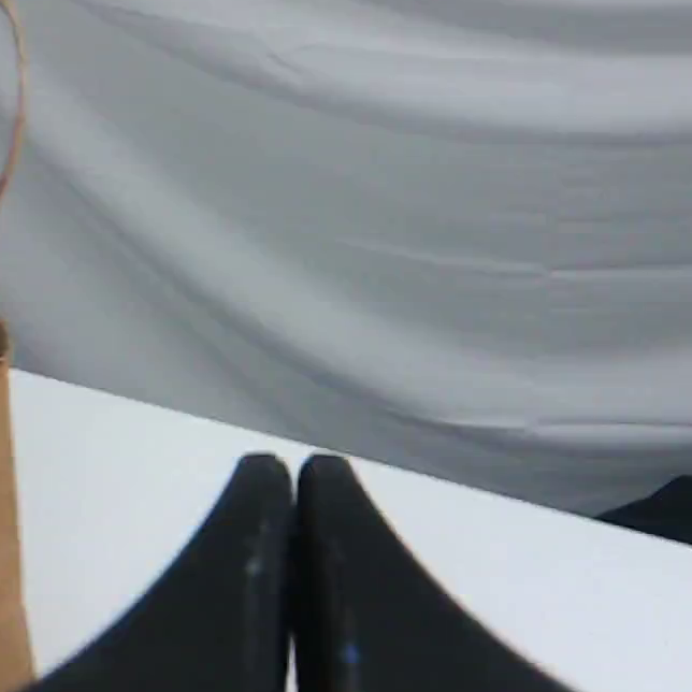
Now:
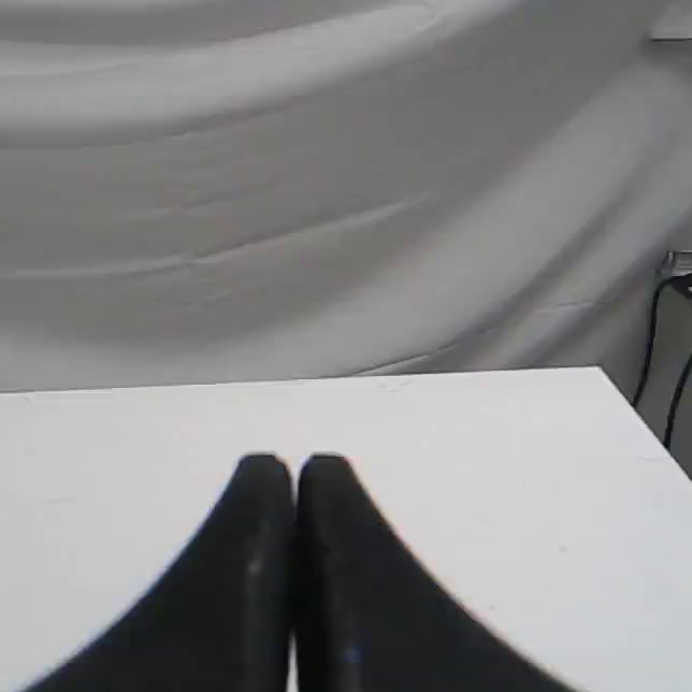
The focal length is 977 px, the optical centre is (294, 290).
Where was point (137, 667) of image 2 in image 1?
on the gripper
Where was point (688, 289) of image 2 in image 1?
out of view
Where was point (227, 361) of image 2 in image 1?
[553, 380]
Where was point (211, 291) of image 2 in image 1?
[554, 310]
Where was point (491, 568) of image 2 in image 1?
out of view
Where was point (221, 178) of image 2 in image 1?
[599, 204]
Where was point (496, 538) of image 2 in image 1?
out of view
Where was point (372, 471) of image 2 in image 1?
out of view
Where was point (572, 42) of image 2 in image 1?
out of view
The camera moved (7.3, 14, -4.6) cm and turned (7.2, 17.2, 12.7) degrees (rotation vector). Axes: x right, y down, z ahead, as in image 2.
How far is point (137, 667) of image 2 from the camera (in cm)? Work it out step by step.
In image 1: it moves with the camera, so can't triangulate
Depth by eye ≈ 6.9 cm
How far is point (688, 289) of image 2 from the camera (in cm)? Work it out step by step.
In image 1: out of view, so can't triangulate
Depth by eye ≈ 112.3 cm
